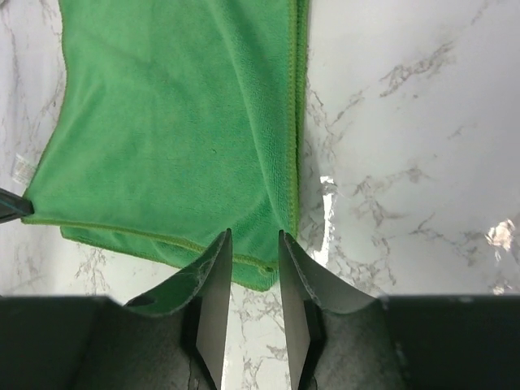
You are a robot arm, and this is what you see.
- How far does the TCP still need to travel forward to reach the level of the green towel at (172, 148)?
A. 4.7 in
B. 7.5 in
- A
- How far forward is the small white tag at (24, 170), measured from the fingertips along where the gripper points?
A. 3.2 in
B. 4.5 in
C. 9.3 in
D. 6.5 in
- C
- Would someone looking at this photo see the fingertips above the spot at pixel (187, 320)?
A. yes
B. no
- A
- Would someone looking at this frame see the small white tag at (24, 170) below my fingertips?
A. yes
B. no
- B
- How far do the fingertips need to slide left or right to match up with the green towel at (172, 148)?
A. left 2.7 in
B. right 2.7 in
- A
